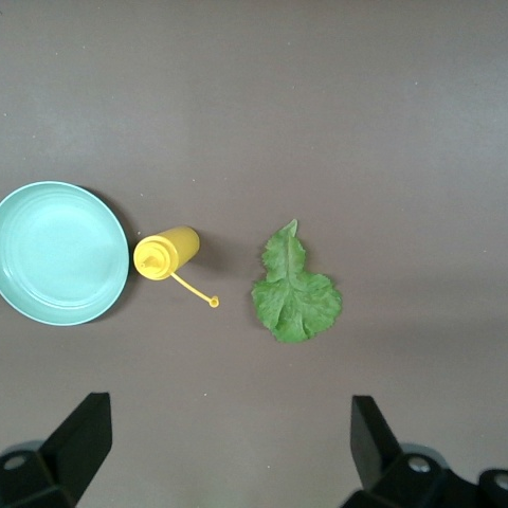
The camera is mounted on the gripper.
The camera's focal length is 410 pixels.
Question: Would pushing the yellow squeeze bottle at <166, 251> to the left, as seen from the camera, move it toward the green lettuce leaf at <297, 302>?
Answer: no

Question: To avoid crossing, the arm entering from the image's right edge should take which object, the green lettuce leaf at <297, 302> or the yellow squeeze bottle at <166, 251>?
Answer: the green lettuce leaf

